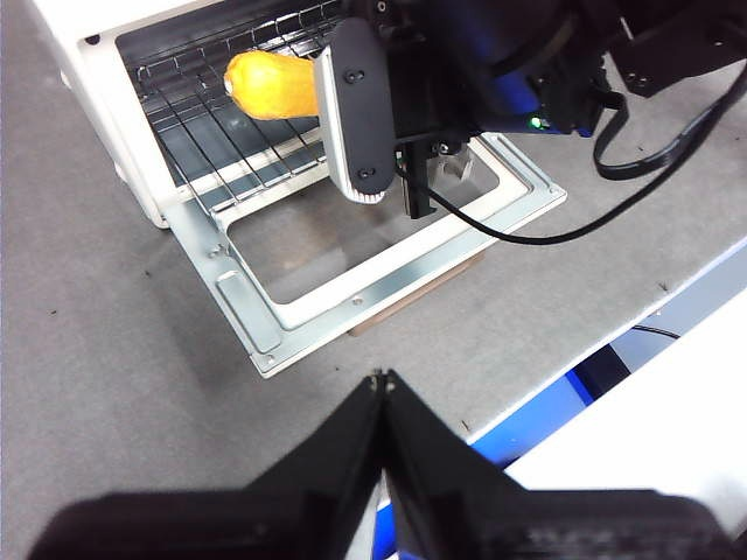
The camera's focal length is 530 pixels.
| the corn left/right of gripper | left |
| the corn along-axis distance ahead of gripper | 8.3 inches |
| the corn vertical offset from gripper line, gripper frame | up: 2.7 inches |
